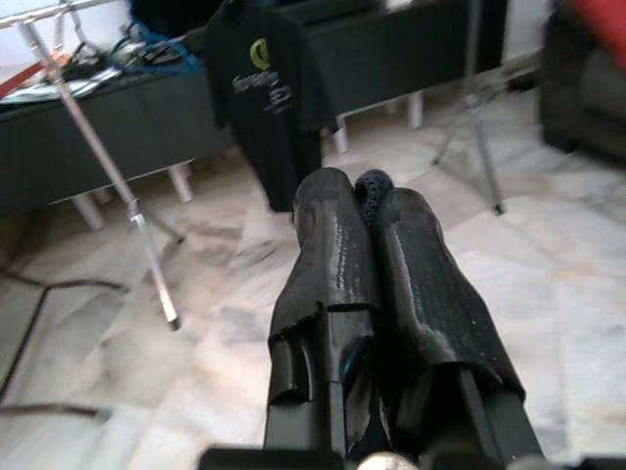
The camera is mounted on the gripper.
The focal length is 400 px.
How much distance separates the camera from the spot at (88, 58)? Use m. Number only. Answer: 1.503
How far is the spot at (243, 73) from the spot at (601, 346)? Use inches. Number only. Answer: 42.6
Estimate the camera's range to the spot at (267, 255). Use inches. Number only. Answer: 52.6
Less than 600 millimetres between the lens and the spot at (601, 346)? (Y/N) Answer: N
